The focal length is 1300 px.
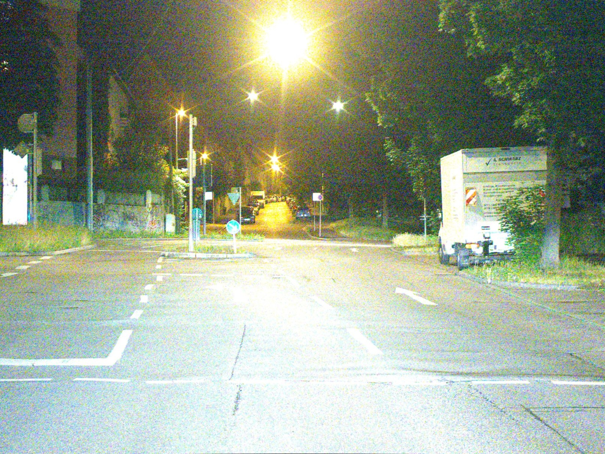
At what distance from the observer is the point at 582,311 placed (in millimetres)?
20076

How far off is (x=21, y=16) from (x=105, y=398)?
1653 inches

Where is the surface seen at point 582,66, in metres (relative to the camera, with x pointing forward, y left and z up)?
(26.07, -5.62, 3.19)

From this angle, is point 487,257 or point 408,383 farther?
point 487,257

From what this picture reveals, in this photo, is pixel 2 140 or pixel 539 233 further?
pixel 2 140

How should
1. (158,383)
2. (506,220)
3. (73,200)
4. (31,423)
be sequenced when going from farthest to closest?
(73,200)
(506,220)
(158,383)
(31,423)

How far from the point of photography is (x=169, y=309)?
63.4ft

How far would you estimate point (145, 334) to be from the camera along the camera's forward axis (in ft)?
51.4

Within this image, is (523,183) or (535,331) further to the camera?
(523,183)

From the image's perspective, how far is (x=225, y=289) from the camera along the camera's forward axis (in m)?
24.0

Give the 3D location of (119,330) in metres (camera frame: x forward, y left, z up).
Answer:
(16.17, 2.29, -1.28)

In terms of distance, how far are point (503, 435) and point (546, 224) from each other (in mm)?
20624

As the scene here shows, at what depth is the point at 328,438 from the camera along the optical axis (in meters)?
8.71

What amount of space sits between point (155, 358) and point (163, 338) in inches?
81.4

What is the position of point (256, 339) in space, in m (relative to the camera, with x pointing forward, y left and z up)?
(15.42, 0.54, -1.33)

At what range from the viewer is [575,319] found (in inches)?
742

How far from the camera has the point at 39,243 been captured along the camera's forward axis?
38.0 m

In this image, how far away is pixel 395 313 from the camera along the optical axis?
19361 mm

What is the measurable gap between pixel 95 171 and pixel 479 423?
236 ft

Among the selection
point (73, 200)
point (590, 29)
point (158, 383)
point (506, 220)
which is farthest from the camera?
point (73, 200)

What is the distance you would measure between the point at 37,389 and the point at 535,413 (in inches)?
165

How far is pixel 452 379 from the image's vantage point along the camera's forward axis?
1182 centimetres

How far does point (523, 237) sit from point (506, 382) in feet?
66.6
